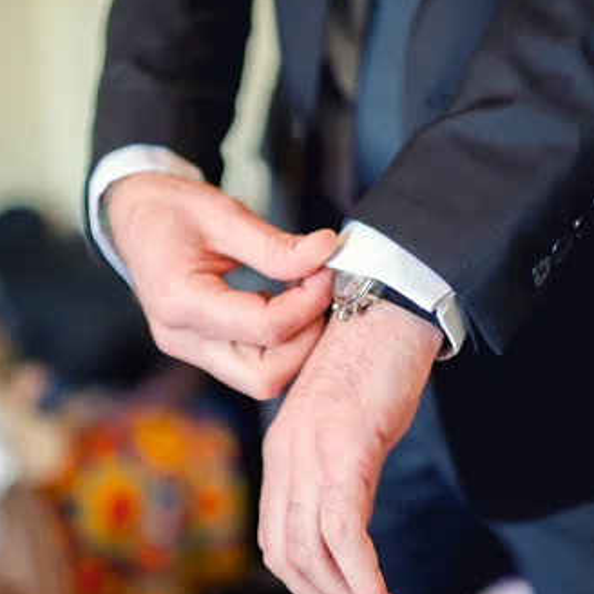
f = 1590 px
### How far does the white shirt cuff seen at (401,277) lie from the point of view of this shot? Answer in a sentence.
The white shirt cuff seen at (401,277) appears at a camera distance of 85.0 centimetres.

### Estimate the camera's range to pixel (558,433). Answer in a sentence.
The camera's distance to pixel (558,433) comes out to 102.6 centimetres.

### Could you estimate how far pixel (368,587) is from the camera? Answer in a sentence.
The distance between the lens and pixel (368,587) is 84.1 centimetres.

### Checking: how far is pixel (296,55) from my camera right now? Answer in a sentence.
Pixel (296,55) is at a depth of 106.5 centimetres.

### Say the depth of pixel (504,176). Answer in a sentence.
Pixel (504,176) is at a depth of 84.5 centimetres.

